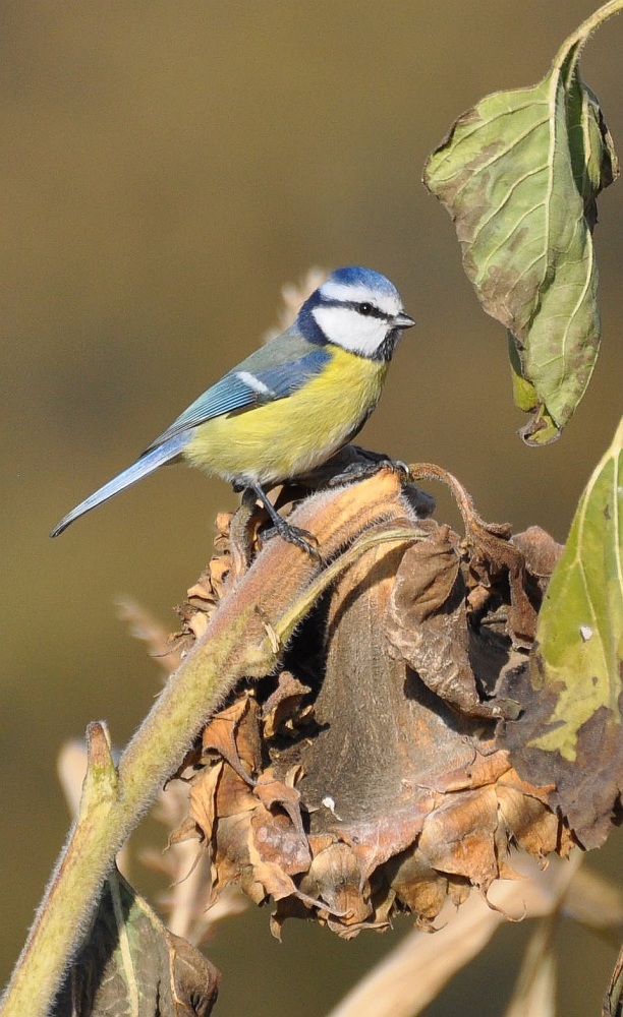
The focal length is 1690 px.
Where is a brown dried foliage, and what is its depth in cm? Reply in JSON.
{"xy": [377, 722], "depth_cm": 44.0}
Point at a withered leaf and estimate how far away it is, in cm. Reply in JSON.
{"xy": [436, 622], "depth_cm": 42.6}
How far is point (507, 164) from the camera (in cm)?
43.3
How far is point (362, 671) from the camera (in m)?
0.442
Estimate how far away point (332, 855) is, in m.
0.422
